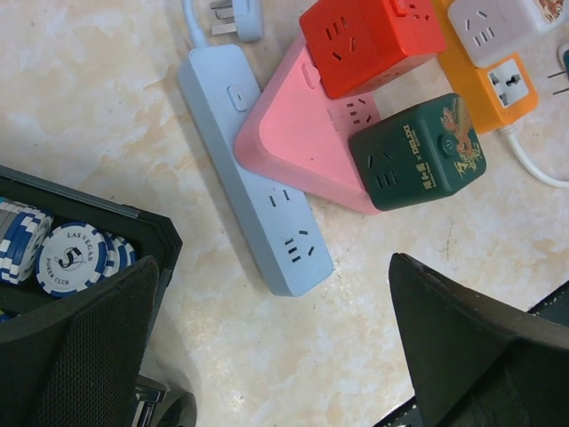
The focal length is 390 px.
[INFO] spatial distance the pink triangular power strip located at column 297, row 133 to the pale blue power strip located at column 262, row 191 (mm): 43
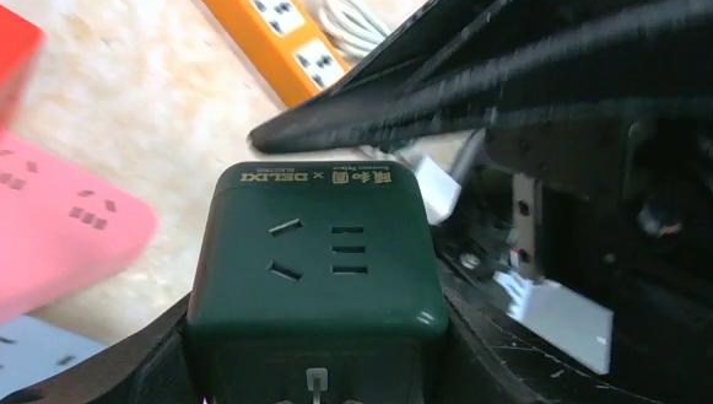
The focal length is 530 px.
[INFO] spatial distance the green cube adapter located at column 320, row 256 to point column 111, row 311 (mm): 218
